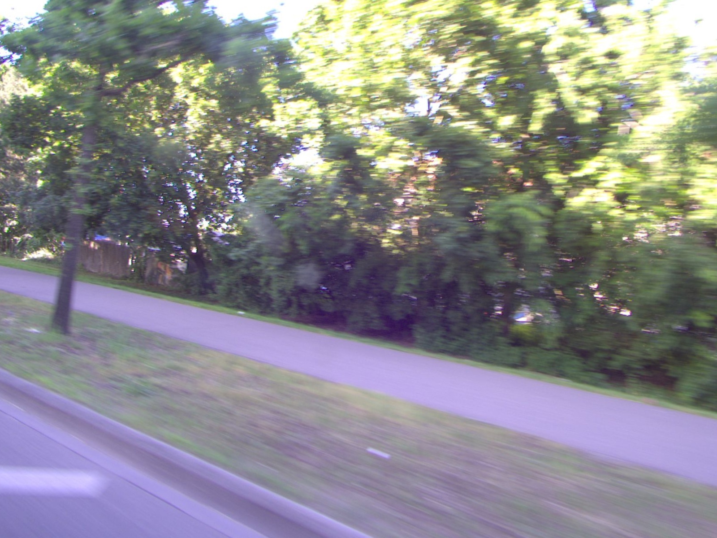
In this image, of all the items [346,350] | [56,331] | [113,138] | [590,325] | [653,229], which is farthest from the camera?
[113,138]

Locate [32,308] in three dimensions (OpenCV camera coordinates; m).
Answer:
(-6.24, 0.72, 8.47)

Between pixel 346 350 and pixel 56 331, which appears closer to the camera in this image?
pixel 56 331

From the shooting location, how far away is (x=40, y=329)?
659cm

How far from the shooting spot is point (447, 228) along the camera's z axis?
9439 mm

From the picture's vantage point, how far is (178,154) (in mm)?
15570

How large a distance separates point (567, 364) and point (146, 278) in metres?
22.0

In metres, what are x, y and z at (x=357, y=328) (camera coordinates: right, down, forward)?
(-0.02, 1.80, 13.73)

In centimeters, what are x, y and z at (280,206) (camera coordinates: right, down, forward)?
(-188, -144, 1074)

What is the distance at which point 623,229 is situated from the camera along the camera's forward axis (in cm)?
945

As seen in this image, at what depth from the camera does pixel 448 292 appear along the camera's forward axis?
13151 mm

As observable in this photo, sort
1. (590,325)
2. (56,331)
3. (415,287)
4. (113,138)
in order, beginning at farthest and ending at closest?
(113,138) → (415,287) → (590,325) → (56,331)

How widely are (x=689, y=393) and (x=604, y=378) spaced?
1.82 metres

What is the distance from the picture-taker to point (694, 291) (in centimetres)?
882

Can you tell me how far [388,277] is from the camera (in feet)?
41.1

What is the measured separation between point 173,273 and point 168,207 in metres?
9.13

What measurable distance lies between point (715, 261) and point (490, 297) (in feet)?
19.4

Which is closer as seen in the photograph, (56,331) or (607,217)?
(56,331)

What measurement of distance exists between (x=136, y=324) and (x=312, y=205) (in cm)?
483

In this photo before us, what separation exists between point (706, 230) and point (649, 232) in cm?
247

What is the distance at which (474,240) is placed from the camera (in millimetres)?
9450

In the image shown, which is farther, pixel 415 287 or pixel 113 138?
pixel 113 138

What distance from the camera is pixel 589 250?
10180 millimetres
